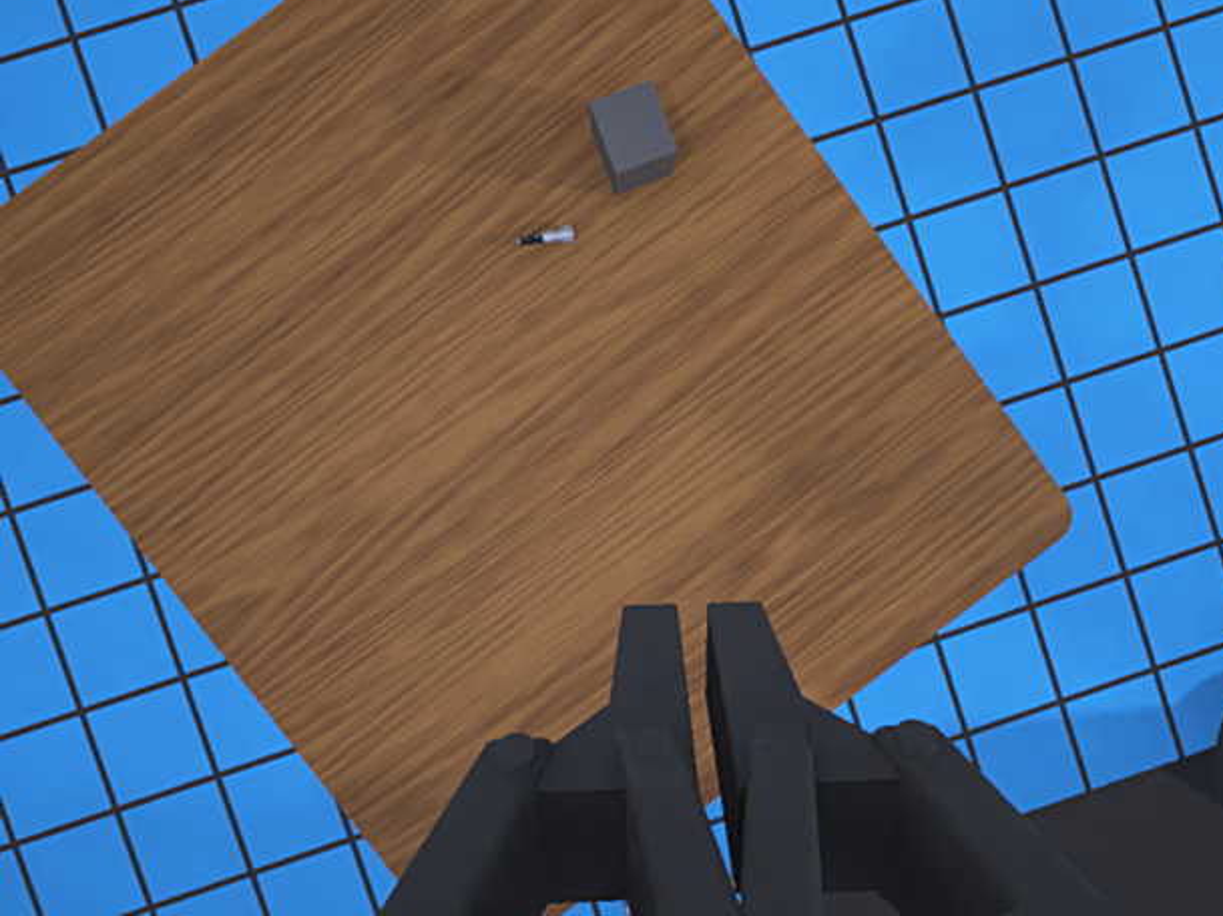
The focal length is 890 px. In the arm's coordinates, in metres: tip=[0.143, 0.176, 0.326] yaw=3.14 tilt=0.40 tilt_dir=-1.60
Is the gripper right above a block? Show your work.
Block: at (633, 137)
Where the gripper would land: (632, 486)
Offset right in the image ≈ 0.004 m
Offset up in the image ≈ 0.153 m
Image right, in the arm's axes = (cos(yaw), sin(yaw)) = (cos(3.14), sin(3.14)) = (-1.000, 0.002)
Image up, in the arm's axes = (-sin(yaw), cos(yaw)) = (-0.002, -1.000)
Move = offset right × image right + offset up × image up = 0.004 × (-1.000, 0.002) + 0.153 × (-0.002, -1.000) = (-0.004, -0.153) m
New position = tip + move = (0.143, 0.176) + (-0.004, -0.153) = (0.139, 0.023) m
Length of the move = √((-0.004)² + (-0.153)²) = 0.153 m
Lined up (within 0.02 m)? 0.153 ≥ 0.02, so no
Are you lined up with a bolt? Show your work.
Bolt: at (549, 238)
Where the gripper would land: (632, 486)
Offset right in the image ≈ -0.035 m
Offset up in the image ≈ 0.117 m
Image right, in the arm's axes = (cos(yaw), sin(yaw)) = (cos(3.14), sin(3.14)) = (-1.000, 0.002)
Image up, in the arm's axes = (-sin(yaw), cos(yaw)) = (-0.002, -1.000)
Move = offset right × image right + offset up × image up = -0.035 × (-1.000, 0.002) + 0.117 × (-0.002, -1.000) = (0.035, -0.117) m
New position = tip + move = (0.143, 0.176) + (0.035, -0.117) = (0.178, 0.059) m
Length of the move = √(0.035² + (-0.117)²) = 0.122 m
Lined up (within 0.02 m)? 0.122 ≥ 0.02, so no
